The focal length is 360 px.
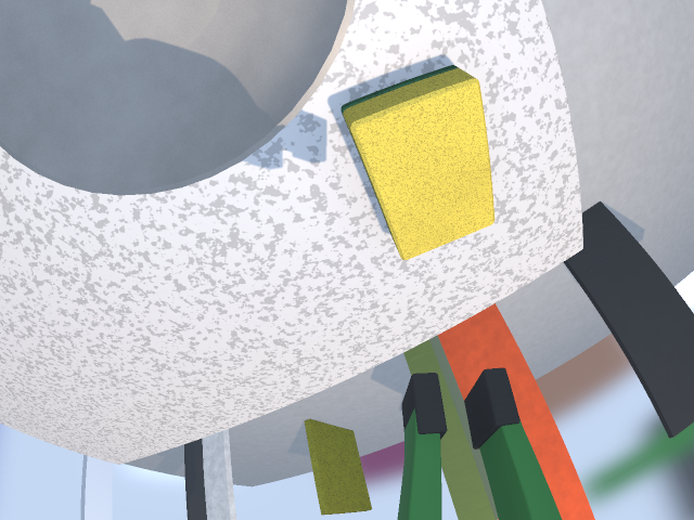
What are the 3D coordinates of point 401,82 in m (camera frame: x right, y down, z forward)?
(0.031, -0.099, 0.181)

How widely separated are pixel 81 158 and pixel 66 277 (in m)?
0.145

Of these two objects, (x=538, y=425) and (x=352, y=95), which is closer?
(x=352, y=95)

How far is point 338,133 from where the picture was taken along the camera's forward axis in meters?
0.200

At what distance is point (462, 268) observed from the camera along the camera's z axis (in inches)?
12.41

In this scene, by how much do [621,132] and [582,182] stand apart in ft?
1.141

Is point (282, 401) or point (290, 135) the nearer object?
point (290, 135)

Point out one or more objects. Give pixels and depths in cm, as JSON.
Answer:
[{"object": "sponge", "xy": [426, 157], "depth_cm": 18.9}]

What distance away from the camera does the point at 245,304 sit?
290 millimetres

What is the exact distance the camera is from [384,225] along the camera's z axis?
25.9 centimetres

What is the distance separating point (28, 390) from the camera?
1.089ft

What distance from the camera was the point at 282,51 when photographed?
139 mm

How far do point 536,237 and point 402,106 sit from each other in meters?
0.216

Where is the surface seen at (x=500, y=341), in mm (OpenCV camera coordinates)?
(854, 456, 1829)

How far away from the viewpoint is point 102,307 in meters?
0.256

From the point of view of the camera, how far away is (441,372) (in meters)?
1.649

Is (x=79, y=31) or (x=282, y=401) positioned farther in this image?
(x=282, y=401)

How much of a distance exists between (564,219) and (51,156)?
391mm
